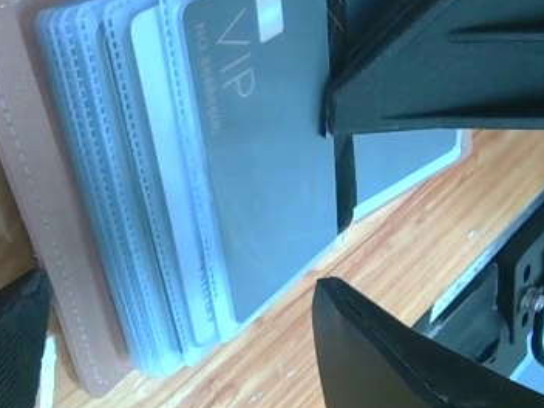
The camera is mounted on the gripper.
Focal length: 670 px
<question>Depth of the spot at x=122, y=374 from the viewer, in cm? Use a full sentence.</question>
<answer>The spot at x=122, y=374 lies at roughly 17.6 centimeters from the camera.</answer>
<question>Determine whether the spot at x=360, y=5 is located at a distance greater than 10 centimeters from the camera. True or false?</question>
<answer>true</answer>
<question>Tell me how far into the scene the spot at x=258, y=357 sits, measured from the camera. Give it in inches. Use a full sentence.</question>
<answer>Measured from the camera, the spot at x=258, y=357 is 8.7 inches away.</answer>
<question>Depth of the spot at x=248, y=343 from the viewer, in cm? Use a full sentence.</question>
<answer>Seen from the camera, the spot at x=248, y=343 lies at a depth of 21.5 centimeters.</answer>
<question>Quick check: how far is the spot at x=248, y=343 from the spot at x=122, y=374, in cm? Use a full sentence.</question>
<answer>The direct distance between the spot at x=248, y=343 and the spot at x=122, y=374 works out to 5.0 centimeters.</answer>
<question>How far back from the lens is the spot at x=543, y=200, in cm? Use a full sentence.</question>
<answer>The distance between the lens and the spot at x=543, y=200 is 34.7 centimeters.</answer>
